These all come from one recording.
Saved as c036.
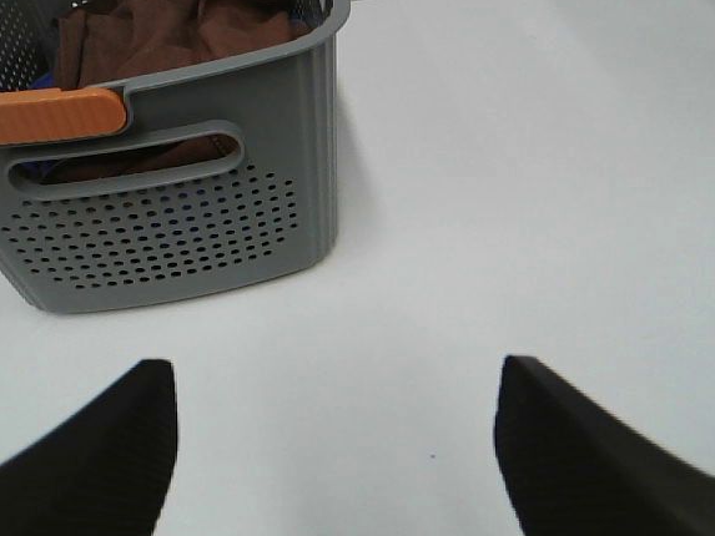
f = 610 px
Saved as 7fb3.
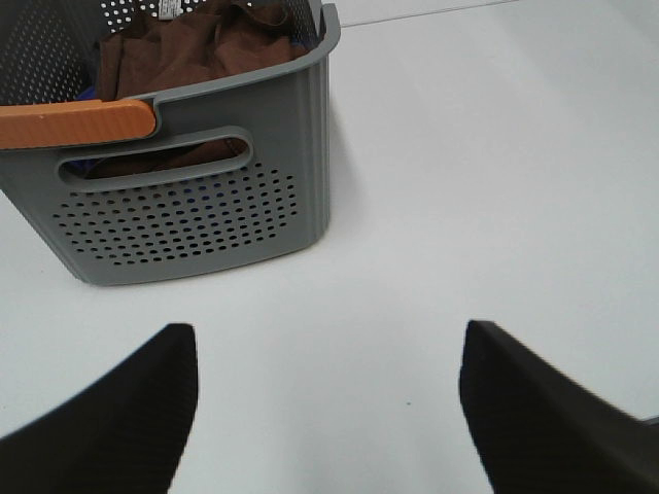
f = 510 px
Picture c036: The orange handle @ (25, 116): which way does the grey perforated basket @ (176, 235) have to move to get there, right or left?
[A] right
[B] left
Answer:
B
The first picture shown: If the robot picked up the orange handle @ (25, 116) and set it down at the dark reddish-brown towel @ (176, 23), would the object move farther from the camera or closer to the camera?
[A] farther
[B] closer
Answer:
A
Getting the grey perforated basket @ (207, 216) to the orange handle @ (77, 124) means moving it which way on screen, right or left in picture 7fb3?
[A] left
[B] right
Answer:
A
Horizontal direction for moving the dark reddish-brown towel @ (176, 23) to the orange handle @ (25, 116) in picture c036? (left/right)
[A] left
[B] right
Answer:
A
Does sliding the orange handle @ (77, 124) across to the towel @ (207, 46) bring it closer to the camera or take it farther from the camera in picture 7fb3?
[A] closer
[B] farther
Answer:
B
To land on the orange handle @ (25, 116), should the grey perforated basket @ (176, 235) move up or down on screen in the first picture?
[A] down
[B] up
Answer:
B
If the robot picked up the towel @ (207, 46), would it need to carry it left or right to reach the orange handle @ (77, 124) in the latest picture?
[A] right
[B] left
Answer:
B
